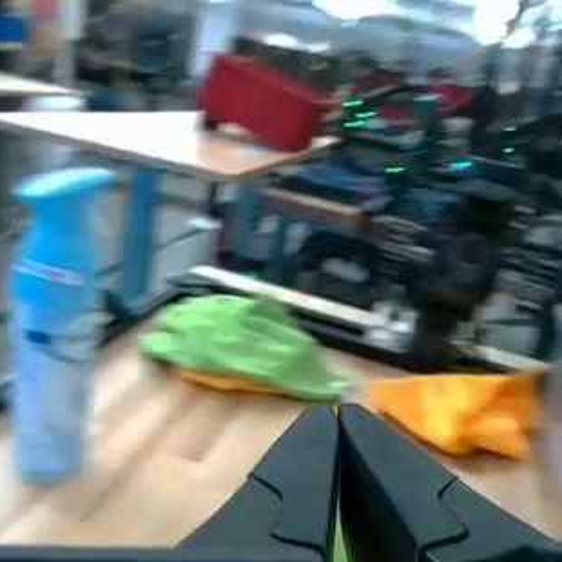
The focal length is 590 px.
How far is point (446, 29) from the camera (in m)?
4.108
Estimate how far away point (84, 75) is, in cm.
486.0
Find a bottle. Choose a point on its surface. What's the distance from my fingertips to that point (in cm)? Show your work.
Where the fingertips would meet: pixel (341, 434), depth ≈ 11.0 cm
Bottle: pixel (51, 280), depth ≈ 39.7 cm
Ahead = object depth - fingertip depth = 39.7 - 11.0 = 28.7 cm
Right of the fingertips ≈ -17.0 cm
Down from the fingertips ≈ -5.4 cm
Distance = sqrt(ahead^2 + right^2 + down^2) = sqrt(28.7^2 + (-17.0)^2 + (-5.4)^2) = 33.8 cm
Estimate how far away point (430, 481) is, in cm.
7.3
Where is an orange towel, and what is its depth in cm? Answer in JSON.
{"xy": [470, 414], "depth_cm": 63.9}
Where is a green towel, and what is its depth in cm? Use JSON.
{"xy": [229, 336], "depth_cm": 66.7}
